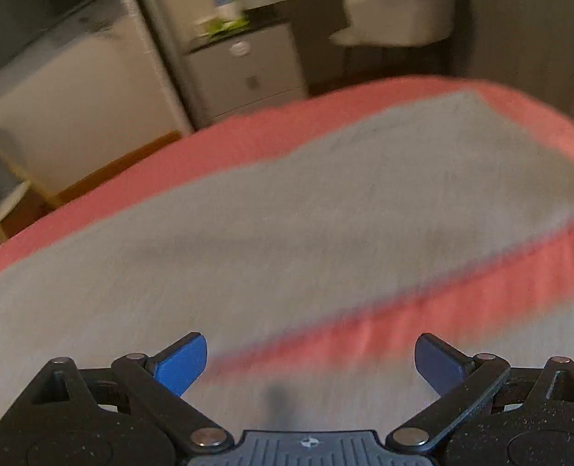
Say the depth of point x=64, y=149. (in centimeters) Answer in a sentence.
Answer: Seen from the camera, point x=64, y=149 lies at a depth of 160.6 centimeters.
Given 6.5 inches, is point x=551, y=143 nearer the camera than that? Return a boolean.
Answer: false
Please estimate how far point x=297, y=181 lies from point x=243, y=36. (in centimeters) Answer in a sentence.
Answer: A string stretched from point x=297, y=181 to point x=243, y=36 would measure 106.5 centimeters.
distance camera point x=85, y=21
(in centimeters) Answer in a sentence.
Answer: Point x=85, y=21 sits 123.3 centimeters from the camera.
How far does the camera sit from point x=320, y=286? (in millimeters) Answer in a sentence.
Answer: Along the camera's viewing axis, point x=320, y=286 is 254 millimeters out.
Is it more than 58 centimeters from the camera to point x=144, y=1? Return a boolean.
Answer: true
